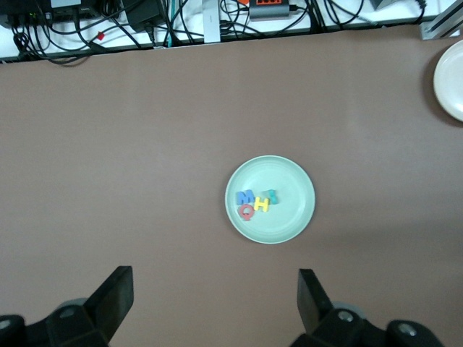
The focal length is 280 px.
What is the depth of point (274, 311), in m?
0.648
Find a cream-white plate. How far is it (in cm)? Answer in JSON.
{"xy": [449, 69], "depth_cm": 64.0}
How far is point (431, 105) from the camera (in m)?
0.651
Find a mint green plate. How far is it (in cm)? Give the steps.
Position in the image: (262, 173)
Endpoints: (225, 199), (315, 199)
Apparent size = 315 − 225 = 90 px
True size ≈ 20.2 cm
Distance = focal length × true size ÷ apparent size = 280 × 20.2 ÷ 90 = 62.8 cm
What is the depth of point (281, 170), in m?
0.651
